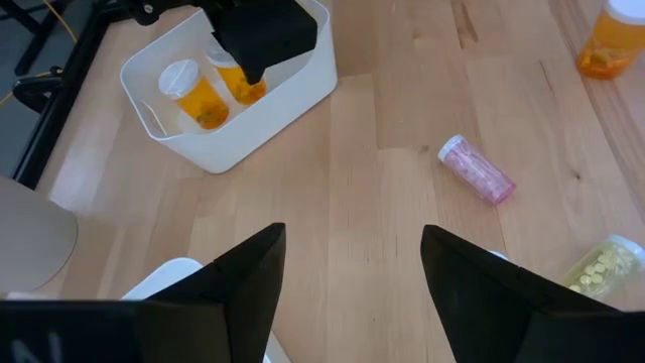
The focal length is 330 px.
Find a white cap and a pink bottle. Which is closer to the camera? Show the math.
White cap: at (179, 76), depth ≈ 32.4 cm
Pink bottle: at (460, 155), depth ≈ 27.1 cm
Compare the depths: 27.1 < 32.4
Answer: pink bottle
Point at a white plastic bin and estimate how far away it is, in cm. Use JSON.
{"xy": [300, 79], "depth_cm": 31.1}
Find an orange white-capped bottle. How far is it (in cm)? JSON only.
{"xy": [615, 45], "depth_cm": 26.3}
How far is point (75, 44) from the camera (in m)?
0.50
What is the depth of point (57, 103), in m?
0.45
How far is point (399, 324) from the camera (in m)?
0.24
